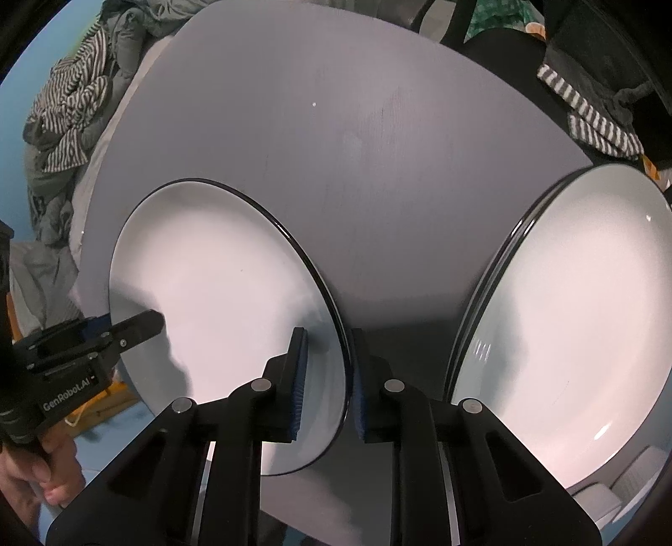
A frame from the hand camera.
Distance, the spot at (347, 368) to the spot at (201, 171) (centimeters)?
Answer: 13.3 centimeters.
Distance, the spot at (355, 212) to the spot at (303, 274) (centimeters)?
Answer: 3.6 centimeters.
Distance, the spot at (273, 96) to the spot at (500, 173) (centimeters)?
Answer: 12.2 centimeters.
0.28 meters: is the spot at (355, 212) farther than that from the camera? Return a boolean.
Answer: False
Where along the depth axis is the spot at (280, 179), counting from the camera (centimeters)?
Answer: 12.0 centimeters.
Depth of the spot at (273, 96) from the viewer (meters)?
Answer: 0.115 meters.
